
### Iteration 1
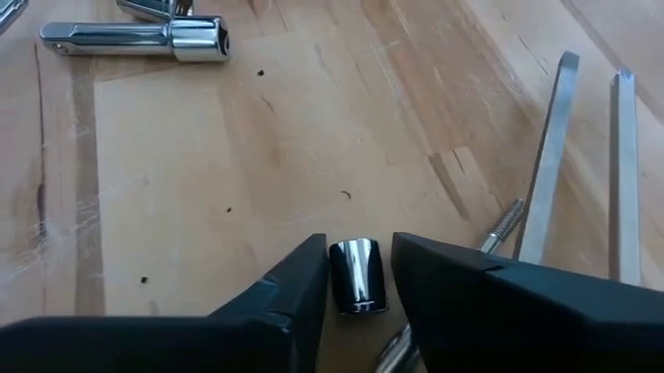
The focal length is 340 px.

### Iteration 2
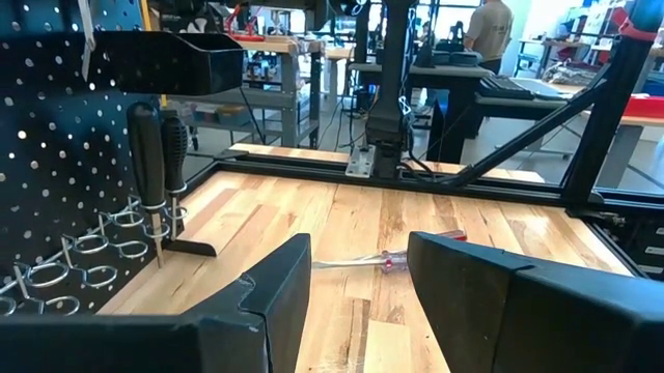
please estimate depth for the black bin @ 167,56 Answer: 29.3 cm.

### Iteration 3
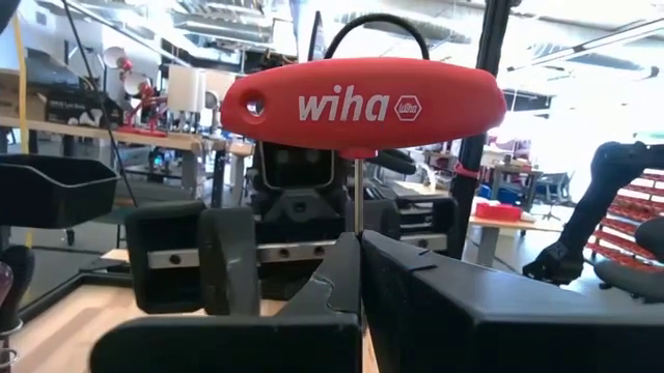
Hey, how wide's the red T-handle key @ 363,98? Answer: 2.5 cm.
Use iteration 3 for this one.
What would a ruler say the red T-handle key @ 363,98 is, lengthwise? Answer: 8.2 cm.
